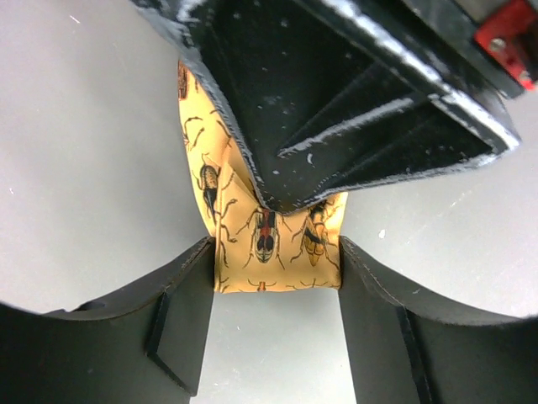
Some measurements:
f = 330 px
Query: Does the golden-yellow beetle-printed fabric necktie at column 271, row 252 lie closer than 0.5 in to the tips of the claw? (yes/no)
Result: No.
